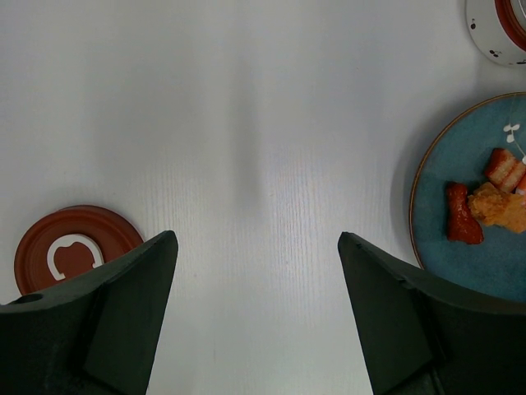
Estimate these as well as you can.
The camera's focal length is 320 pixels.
Input: Say how far the tool tip is from the lid near <75, 251>. Use inches.
Output: 8.7 inches
